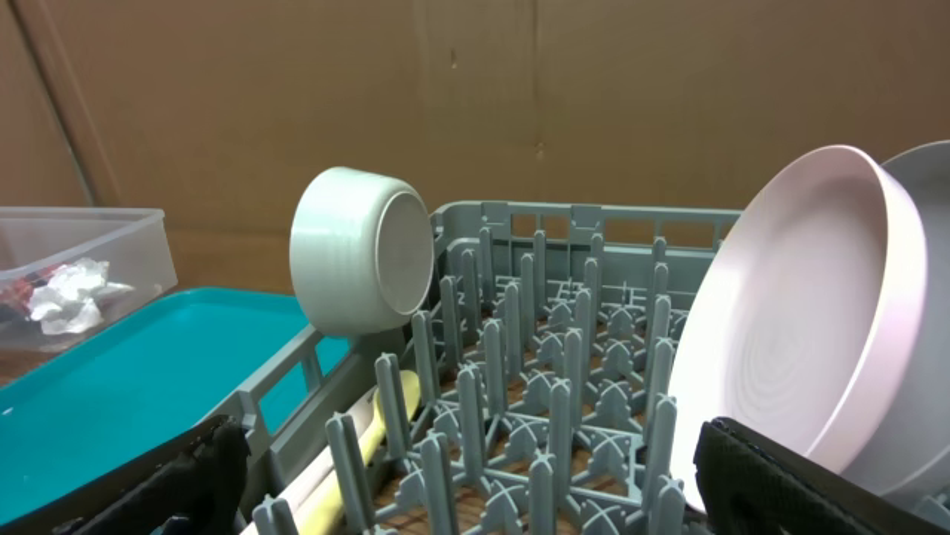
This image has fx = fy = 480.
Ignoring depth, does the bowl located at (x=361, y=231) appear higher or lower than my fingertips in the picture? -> Higher.
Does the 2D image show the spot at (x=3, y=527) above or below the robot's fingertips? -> Below.
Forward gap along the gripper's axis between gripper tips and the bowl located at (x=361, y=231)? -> Around 19.1 centimeters.
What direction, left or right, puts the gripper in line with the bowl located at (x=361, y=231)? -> Left.
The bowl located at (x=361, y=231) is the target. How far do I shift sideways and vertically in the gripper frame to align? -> Left 6.5 centimeters / down 2.7 centimeters.
